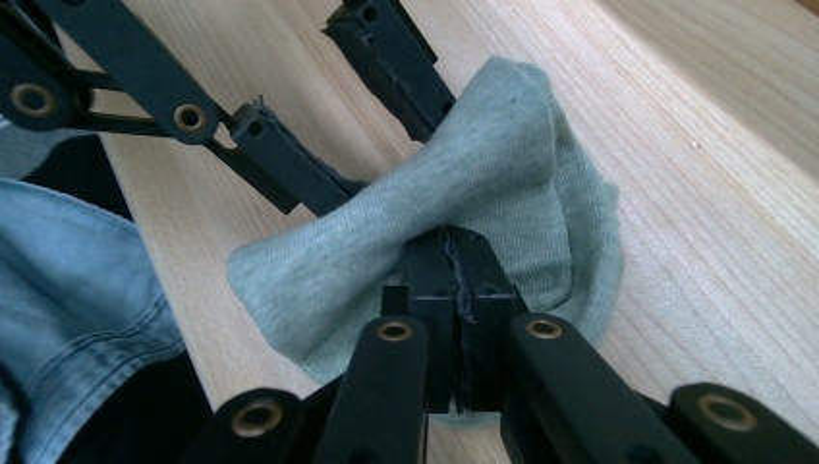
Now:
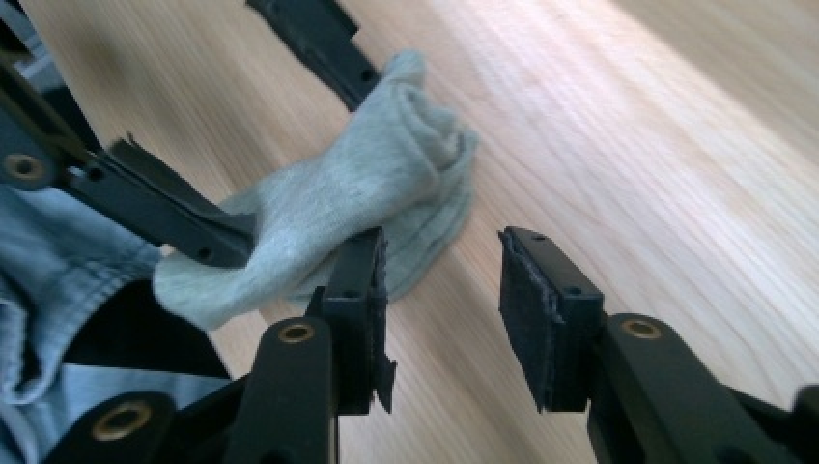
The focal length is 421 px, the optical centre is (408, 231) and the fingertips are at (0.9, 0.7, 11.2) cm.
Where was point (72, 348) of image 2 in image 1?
[65, 457]
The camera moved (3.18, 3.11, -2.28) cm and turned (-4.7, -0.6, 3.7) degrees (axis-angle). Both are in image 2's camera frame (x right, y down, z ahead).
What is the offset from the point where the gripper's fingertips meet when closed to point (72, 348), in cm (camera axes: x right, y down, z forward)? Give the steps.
In image 1: (65, 457)
Lens distortion: small
Without the rotation = (65, 457) rotated by (4.7, 0.6, -3.7) degrees = (99, 433)
Parallax in y = 433 - 348 = 85 px
Pixels from centre = 433 - 231 = 202 px
Depth = (focal length × move down - pixels from centre × move ahead) / parallax = (421 × 3.11 - 202 × (-2.28)) / 85 = (1309.31 - (-460.56)) / 85 = 1769.87 / 85 = 20.8 cm
Right of the camera ≈ -16.8 cm
Down from the camera ≈ 5.9 cm
Offset = (right, down, depth) - fingertips = (-16.8, 5.9, 20.8) - (0.9, 0.7, 11.2) = (-17.7, 5.2, 9.6) cm
Between the fingers? no
